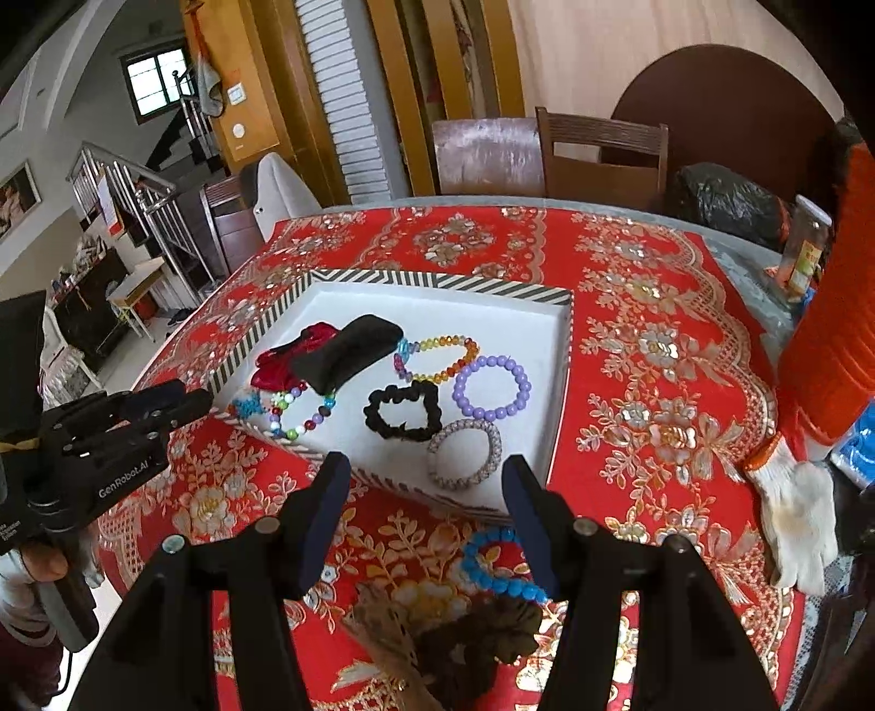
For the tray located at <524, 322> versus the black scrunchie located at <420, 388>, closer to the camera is the black scrunchie.
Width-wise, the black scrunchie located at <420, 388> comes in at 6.3 cm.
